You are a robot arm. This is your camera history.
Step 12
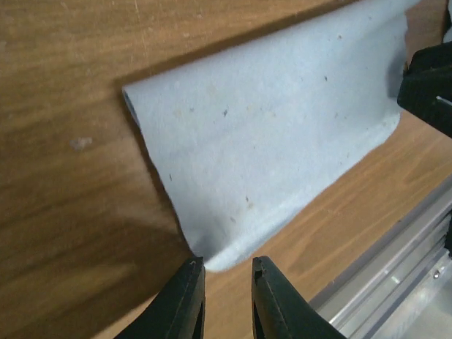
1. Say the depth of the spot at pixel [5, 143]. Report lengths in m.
0.060
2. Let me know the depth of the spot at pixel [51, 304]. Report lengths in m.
0.076
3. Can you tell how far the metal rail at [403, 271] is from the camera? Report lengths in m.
0.247
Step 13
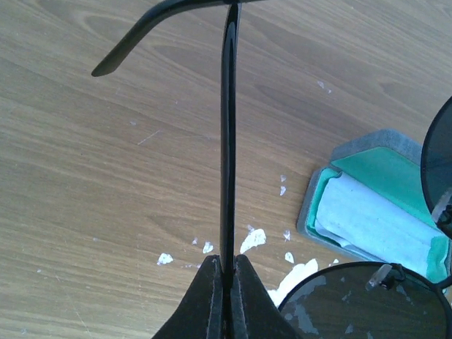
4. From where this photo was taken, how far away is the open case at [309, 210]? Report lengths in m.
0.251
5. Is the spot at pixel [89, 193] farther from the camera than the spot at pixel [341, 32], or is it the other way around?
spot at pixel [341, 32]
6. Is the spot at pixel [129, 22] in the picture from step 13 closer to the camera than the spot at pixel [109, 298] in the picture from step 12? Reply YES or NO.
NO.
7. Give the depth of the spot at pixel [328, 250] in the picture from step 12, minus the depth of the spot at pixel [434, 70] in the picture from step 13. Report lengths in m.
-0.205
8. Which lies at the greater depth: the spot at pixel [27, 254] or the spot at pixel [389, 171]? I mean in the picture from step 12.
spot at pixel [389, 171]
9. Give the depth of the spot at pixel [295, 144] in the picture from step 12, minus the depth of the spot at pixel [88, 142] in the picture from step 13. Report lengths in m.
-0.104
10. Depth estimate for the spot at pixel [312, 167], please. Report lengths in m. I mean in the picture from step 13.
0.273
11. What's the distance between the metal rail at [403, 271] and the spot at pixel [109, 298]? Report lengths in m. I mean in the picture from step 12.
0.254
